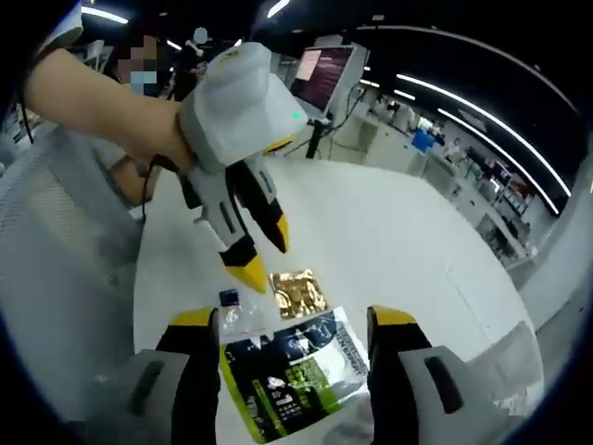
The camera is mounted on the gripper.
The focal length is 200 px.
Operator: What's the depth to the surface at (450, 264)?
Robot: 38.1 cm or so.
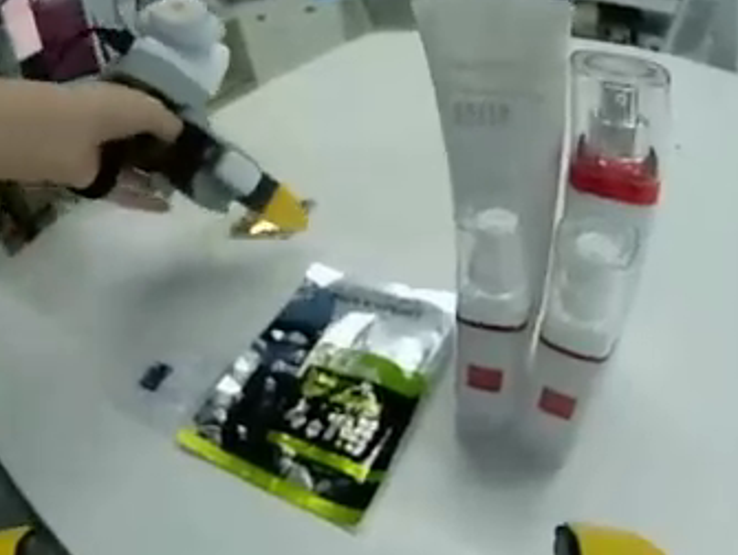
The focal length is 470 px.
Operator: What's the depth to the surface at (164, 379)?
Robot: 28.2 cm or so.
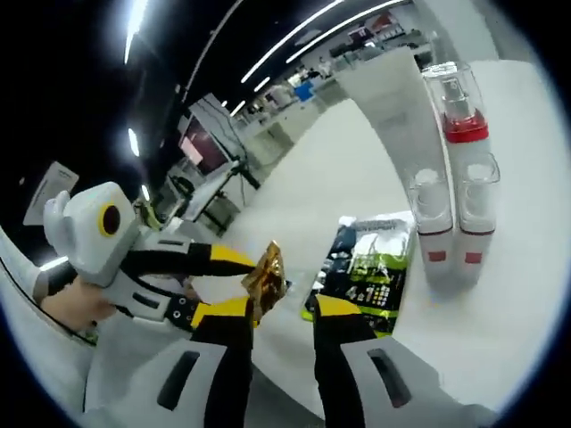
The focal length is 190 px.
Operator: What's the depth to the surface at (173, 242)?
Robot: 16.2 cm or so.
